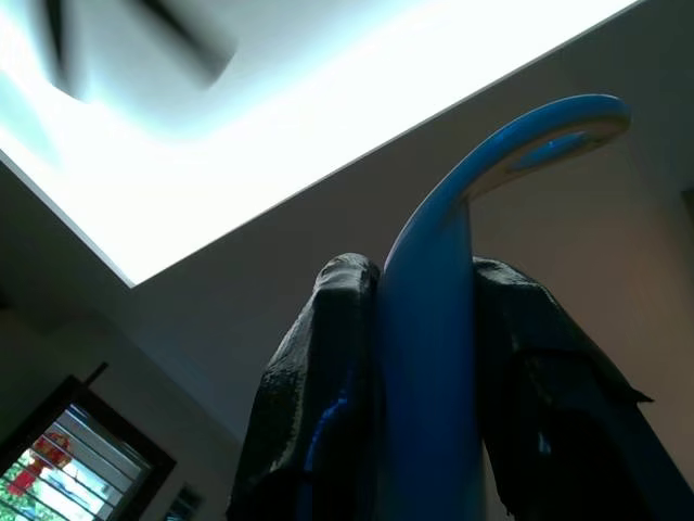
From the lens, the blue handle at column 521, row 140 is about 7 cm away.
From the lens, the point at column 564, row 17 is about 78 cm away.
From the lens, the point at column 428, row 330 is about 7 cm away.
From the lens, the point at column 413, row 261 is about 8 cm away.
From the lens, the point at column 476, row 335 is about 8 cm away.
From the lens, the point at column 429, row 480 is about 7 cm away.
